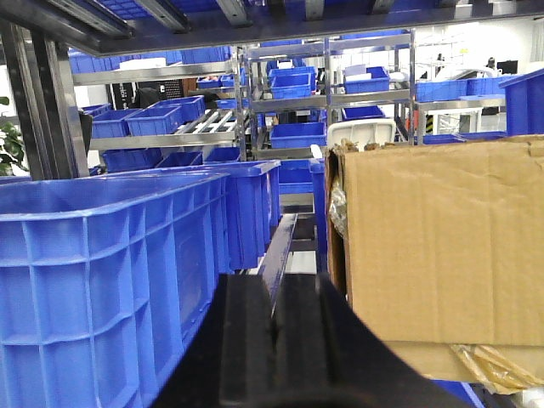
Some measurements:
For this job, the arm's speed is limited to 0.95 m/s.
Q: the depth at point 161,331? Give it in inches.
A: 14.6 inches
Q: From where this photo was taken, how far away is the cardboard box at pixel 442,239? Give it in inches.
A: 13.0 inches
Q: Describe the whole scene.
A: The view looks toward metal shelving racks filled with blue plastic bins. A large blue container stands on the left and a brown cardboard box is on the right. Dark gripper parts show at the bottom of the picture.
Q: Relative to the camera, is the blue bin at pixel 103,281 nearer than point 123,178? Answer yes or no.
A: yes
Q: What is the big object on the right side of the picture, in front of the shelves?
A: It is a brown cardboard box.
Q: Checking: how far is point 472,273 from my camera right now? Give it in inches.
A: 12.9 inches
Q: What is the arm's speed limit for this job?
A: 0.95 m/s
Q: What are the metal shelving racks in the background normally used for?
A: They are normally used for storing bins and other items off the floor.
